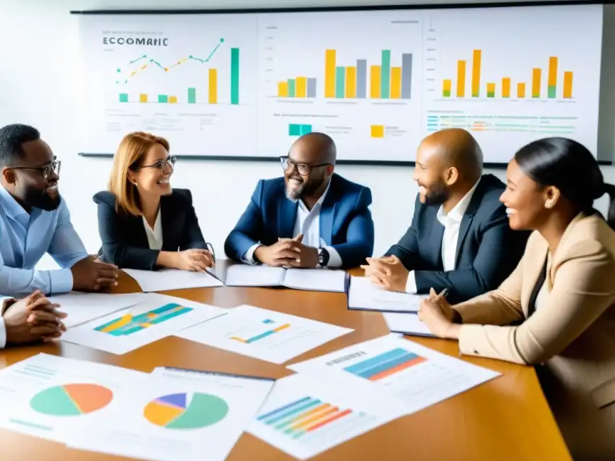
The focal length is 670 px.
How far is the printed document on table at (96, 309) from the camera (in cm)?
210.0
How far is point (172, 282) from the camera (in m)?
2.45
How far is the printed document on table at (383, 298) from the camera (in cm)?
217.2
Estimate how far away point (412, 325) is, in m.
1.91
